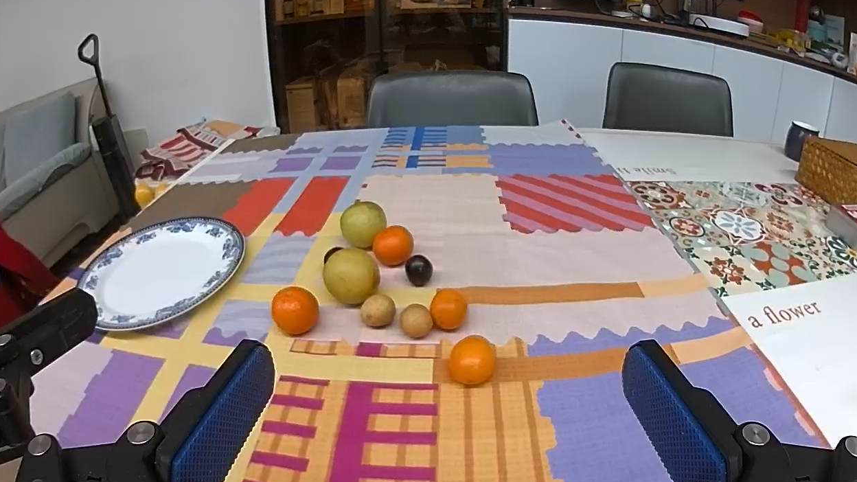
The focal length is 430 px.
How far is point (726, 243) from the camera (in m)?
0.45
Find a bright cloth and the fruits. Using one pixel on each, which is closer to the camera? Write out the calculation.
Bright cloth: at (511, 465), depth ≈ 22.6 cm
Fruits: at (369, 284), depth ≈ 35.1 cm
Depths: 22.6 < 35.1
Answer: bright cloth
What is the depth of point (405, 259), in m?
0.41
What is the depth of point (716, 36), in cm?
122.2
